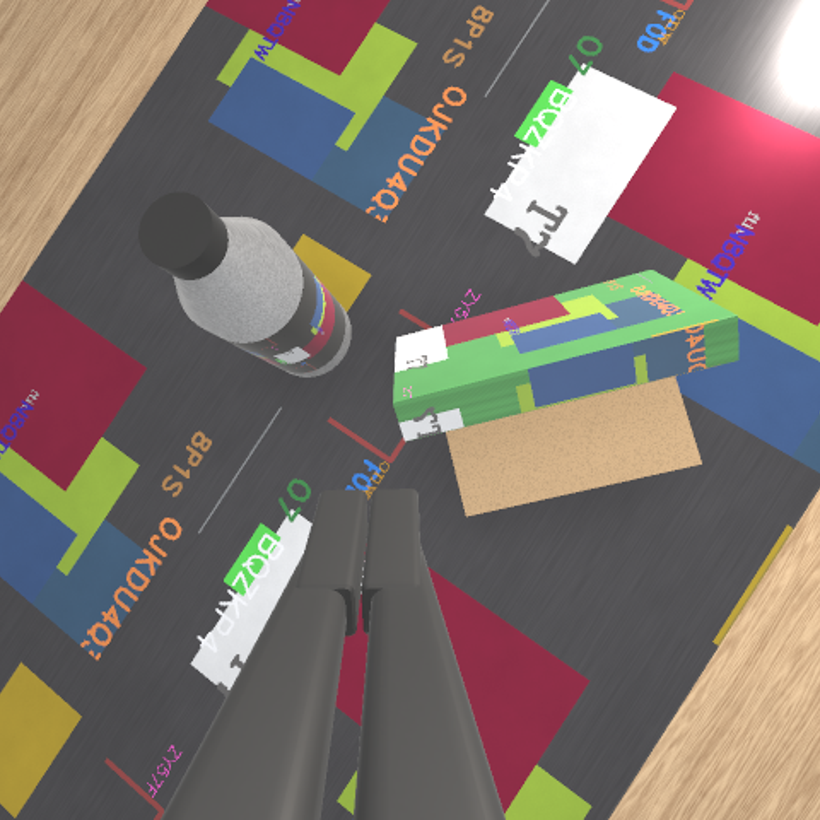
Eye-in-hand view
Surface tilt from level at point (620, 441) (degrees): 0
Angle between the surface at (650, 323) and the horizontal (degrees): 57
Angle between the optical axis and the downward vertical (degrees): 11
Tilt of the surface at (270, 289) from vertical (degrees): 26
